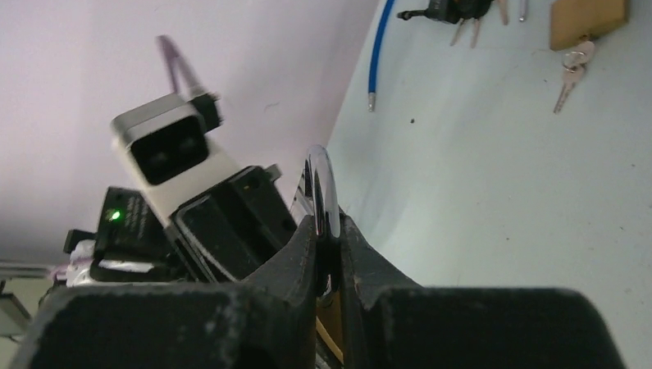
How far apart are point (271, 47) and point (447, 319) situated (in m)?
0.700

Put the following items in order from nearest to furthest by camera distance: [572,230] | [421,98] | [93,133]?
1. [572,230]
2. [421,98]
3. [93,133]

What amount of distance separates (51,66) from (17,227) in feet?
1.036

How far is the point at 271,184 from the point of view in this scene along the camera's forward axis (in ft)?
0.705

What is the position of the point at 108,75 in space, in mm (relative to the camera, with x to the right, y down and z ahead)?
(-370, -185, 598)

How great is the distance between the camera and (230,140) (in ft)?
2.365

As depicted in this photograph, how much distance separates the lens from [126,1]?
0.561 meters

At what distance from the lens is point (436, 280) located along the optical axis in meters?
0.403

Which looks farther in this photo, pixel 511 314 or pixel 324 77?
pixel 324 77

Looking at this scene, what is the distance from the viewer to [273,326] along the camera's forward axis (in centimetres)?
3.6

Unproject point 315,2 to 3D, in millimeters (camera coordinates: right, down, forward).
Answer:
(-20, -342, 655)

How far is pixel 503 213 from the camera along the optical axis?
1.119ft

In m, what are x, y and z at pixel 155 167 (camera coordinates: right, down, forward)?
(-0.097, -0.010, 0.201)

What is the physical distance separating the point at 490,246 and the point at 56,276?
76.7 centimetres

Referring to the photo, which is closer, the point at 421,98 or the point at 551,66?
the point at 551,66

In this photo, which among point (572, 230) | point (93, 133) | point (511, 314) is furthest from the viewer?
point (93, 133)

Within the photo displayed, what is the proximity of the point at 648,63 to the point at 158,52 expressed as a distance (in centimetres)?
65.1

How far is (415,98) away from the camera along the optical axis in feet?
1.611

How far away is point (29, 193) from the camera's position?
640 millimetres

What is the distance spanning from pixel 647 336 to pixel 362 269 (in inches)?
10.34

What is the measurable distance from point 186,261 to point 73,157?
1.888ft

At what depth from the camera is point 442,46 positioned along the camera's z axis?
0.460 m

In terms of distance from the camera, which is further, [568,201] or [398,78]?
[398,78]
